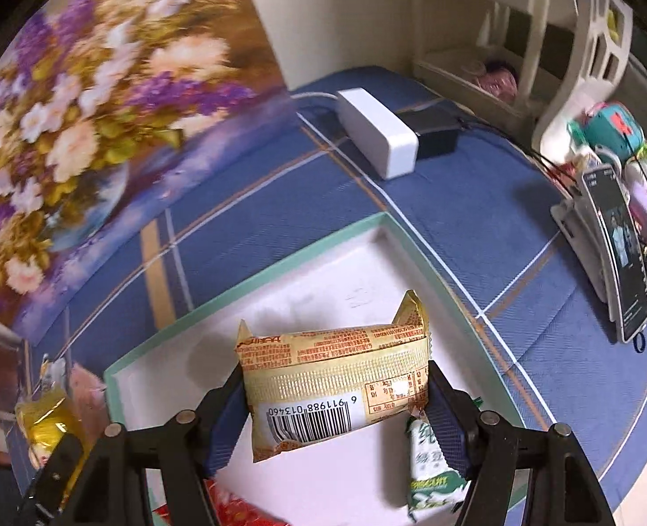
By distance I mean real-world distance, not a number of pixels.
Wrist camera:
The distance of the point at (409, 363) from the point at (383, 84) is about 396 mm.
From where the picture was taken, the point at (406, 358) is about 94 mm away.
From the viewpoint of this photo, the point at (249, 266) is 233 mm away.
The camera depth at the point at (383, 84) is 337 mm.
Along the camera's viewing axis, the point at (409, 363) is 94 mm out.
